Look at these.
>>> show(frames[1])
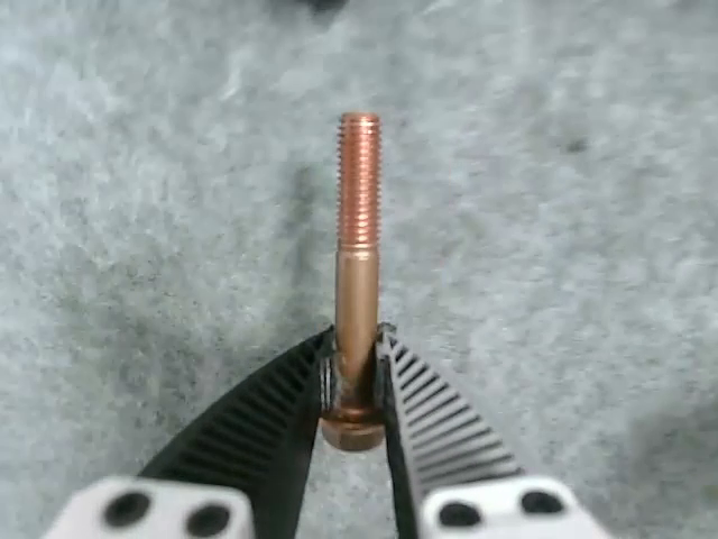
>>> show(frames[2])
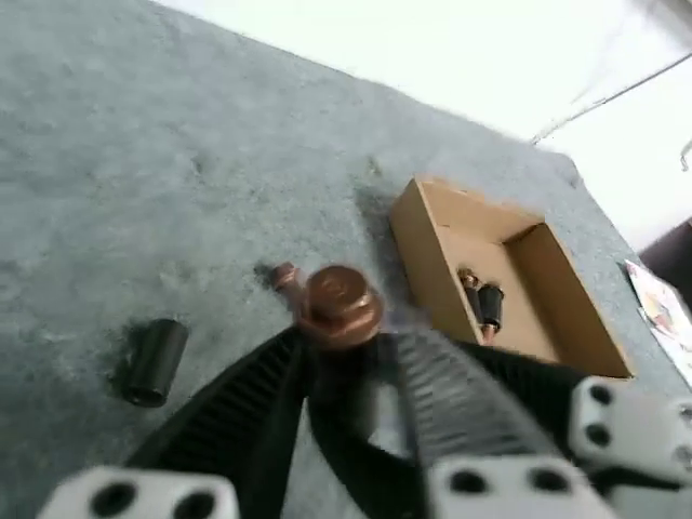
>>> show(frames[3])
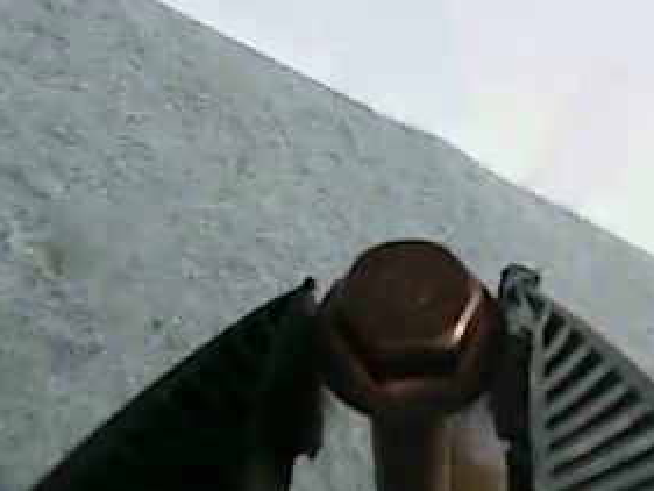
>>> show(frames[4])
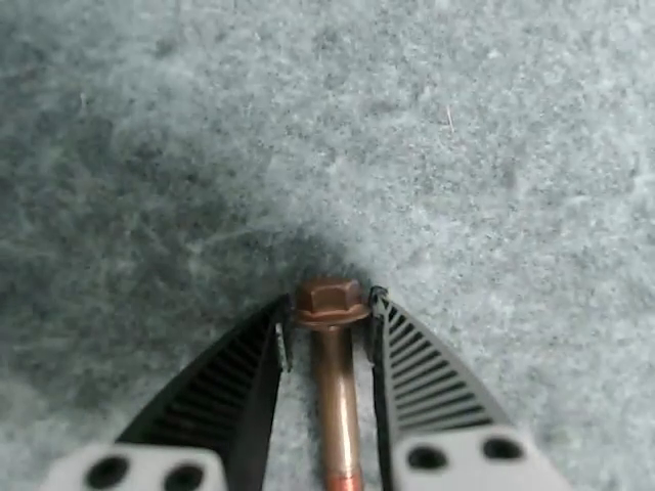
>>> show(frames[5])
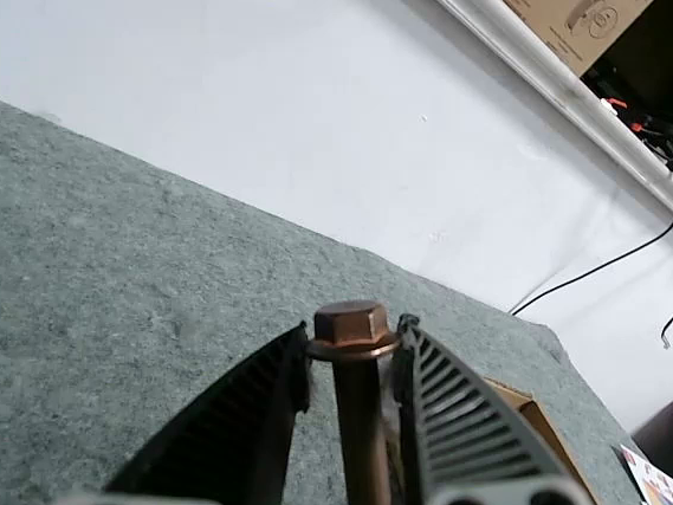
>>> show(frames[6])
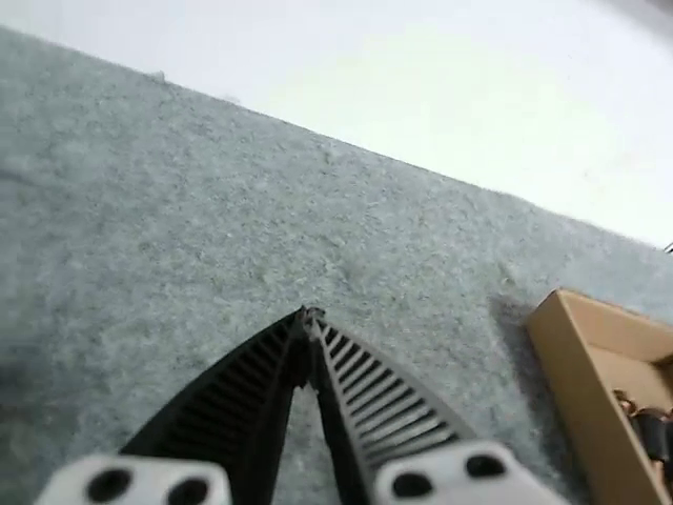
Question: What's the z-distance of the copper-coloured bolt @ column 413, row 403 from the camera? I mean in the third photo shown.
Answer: 4.5 inches

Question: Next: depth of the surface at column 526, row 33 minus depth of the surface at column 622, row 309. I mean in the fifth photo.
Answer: -14.2 inches

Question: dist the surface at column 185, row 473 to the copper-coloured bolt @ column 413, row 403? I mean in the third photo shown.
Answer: 1.1 inches

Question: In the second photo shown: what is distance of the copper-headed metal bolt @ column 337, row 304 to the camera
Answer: 4.4 inches

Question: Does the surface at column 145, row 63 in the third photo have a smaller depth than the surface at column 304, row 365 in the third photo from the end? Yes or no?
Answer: no

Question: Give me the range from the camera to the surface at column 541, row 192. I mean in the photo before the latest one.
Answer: 24.3 inches

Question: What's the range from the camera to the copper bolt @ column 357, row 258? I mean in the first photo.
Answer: 4.8 inches

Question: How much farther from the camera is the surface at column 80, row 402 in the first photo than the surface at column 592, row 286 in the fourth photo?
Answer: 1.9 inches

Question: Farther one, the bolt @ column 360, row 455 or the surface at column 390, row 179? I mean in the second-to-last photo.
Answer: the surface at column 390, row 179

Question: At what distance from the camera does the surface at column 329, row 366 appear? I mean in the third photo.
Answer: 4.6 inches

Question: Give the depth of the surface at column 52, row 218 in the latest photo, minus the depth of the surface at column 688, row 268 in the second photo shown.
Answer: -38.1 inches

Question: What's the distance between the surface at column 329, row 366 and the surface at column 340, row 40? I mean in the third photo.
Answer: 16.7 inches

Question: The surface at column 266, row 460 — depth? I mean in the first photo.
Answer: 3.5 inches

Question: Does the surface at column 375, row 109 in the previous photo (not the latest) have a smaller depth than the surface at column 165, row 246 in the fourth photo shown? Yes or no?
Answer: no

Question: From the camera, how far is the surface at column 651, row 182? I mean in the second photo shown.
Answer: 39.0 inches

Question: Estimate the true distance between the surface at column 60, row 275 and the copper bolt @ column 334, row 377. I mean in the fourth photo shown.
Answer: 2.7 inches

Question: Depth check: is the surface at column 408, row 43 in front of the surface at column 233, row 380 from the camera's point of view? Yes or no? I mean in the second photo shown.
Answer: no

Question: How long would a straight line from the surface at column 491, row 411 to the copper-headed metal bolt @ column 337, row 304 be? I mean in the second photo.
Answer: 1.6 inches

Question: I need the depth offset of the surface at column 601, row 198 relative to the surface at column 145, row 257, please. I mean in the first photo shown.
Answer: -1.0 inches

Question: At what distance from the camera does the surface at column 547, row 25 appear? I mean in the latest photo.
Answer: 16.4 inches

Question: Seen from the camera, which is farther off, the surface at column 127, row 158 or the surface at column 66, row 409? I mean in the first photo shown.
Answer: the surface at column 66, row 409

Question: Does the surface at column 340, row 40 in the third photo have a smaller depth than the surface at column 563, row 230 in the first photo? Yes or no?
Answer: no

